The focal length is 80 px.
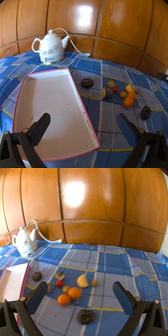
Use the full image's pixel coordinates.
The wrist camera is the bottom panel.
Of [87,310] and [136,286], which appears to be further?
[136,286]

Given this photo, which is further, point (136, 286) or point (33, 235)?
point (33, 235)

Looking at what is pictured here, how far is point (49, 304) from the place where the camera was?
0.194 meters

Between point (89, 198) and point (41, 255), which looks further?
point (41, 255)

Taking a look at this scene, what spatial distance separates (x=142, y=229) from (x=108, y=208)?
255 millimetres

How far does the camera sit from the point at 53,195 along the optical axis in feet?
1.265

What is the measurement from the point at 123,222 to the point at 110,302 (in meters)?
0.426

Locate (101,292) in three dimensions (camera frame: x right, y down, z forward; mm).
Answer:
(60, 136, 238)

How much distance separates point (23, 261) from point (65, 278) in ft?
1.013

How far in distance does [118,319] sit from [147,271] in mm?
286

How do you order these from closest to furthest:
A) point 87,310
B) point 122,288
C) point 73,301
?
point 122,288
point 87,310
point 73,301

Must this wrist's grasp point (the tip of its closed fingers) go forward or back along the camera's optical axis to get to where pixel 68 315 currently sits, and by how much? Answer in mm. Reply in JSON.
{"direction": "forward", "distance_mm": 43}

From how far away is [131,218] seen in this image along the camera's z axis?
0.385m

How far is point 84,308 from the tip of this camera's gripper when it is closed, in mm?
137

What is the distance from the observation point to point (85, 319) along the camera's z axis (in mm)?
143

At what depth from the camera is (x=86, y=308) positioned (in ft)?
0.633

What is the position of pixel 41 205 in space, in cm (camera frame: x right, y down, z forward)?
(-28.7, -33.2, 43.1)

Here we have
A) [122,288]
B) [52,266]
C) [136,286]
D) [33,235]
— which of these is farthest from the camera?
[33,235]

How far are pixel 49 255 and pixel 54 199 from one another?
0.358 metres

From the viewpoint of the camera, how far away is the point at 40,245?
1.751 feet

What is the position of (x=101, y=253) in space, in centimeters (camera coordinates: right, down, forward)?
(9.6, 0.9, 42.5)

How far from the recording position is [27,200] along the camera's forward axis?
1.341ft

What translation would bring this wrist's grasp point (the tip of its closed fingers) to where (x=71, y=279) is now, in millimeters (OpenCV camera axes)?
(-41, 60, 161)

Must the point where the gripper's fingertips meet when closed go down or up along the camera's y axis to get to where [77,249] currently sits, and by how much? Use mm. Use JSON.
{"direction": "up", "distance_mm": 60}

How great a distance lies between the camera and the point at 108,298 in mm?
217

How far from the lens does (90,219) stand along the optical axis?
17.58 inches

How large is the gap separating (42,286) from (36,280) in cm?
23.7
